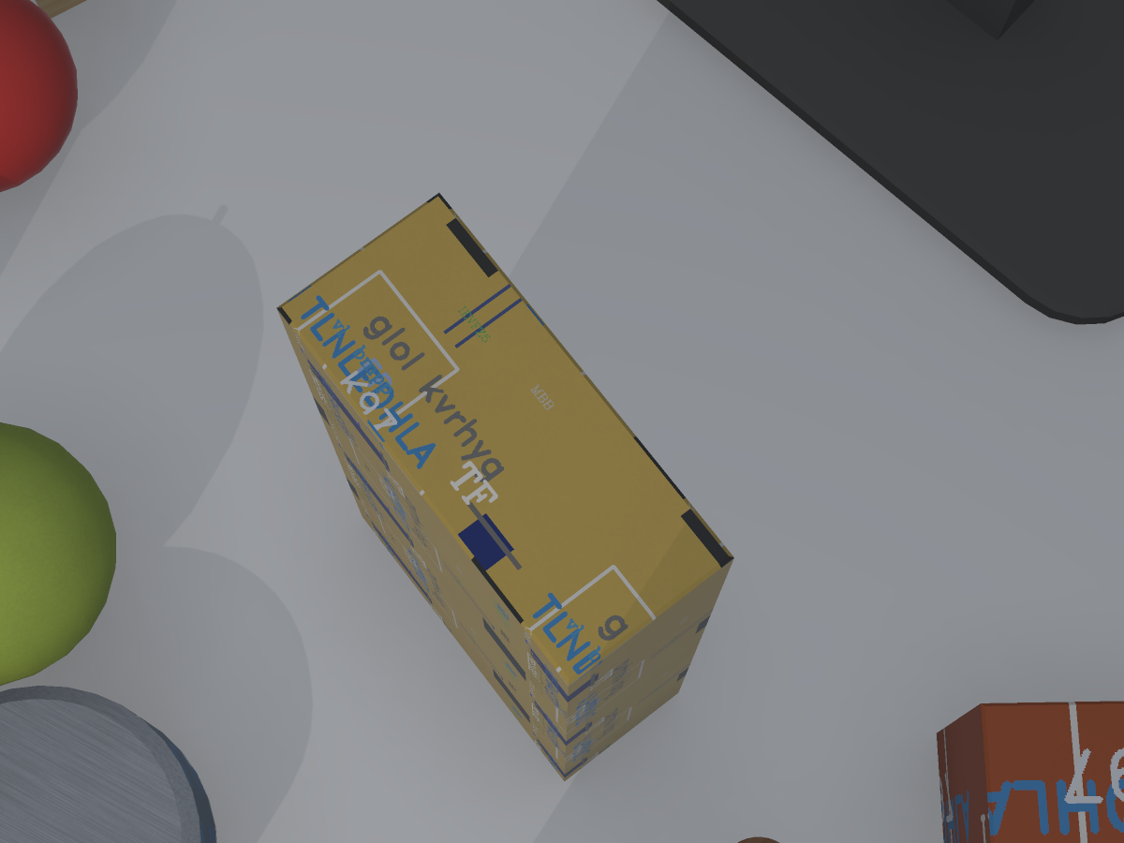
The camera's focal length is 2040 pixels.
hey which is further back, the box at (507, 484) or the point at (885, 681)
Return JSON. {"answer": "point at (885, 681)"}
Which of the point at (481, 632) and the point at (471, 469) is at the front, depth-wise? Return JSON. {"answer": "point at (471, 469)"}
In this picture, how far from the camera is the point at (848, 6) in centimeters? Return JSON. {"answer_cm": 60.3}
